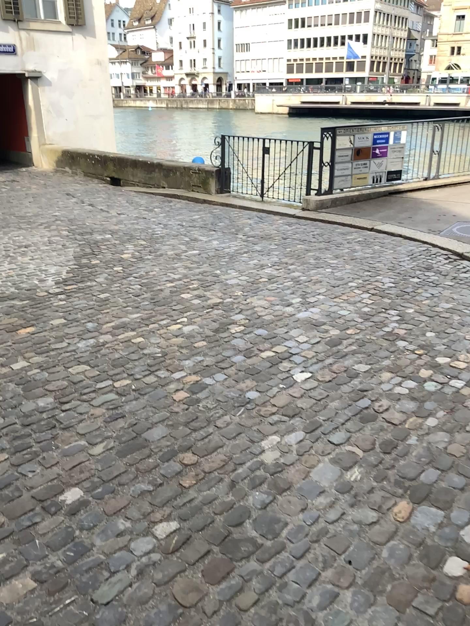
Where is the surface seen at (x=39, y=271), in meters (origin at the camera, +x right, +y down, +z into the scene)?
(-1.80, -0.32, 4.83)

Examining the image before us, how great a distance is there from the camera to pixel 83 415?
260 cm

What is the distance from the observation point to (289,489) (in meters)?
2.13

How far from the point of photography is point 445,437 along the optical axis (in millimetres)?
2467

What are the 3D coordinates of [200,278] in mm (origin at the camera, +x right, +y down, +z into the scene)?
(-298, -246, 4680)

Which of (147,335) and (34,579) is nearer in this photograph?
(34,579)

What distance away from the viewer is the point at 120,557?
70.7 inches

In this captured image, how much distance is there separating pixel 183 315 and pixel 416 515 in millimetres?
2277

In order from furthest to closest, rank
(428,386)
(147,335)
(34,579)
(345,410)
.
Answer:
(147,335), (428,386), (345,410), (34,579)

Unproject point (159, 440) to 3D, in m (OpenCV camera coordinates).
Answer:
(-0.35, 0.62, 2.42)

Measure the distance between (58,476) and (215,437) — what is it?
0.70 metres

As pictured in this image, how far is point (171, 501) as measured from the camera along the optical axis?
206 cm

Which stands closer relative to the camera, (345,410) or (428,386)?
(345,410)

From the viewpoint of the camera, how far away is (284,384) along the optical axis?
293 cm

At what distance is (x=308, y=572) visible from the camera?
1.75 meters

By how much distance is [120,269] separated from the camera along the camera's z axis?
491 cm

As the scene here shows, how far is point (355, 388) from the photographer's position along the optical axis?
2.90 m

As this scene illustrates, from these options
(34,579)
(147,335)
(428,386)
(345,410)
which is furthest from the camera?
(147,335)

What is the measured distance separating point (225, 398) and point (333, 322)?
4.37 ft

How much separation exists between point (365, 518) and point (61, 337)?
7.60ft

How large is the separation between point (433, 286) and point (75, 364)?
3.12 metres

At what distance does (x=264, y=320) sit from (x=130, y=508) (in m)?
2.02

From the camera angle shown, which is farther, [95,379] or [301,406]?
[95,379]
